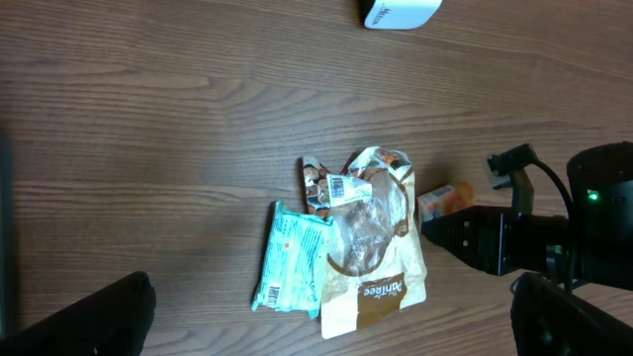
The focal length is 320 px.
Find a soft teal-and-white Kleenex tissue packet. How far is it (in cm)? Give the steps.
Position in the image: (293, 275)
Endpoints: (285, 311), (306, 215)
Apparent size = √((306 - 285)² + (311 - 215)²) = 98 px
Actual size ≈ 11.3 cm
Distance from the camera = focal length × actual size / apparent size = 320 × 11.3 / 98 = 36.9 cm
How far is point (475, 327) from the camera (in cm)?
45.9
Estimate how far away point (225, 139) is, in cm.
36.6
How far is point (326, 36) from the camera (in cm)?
40.1
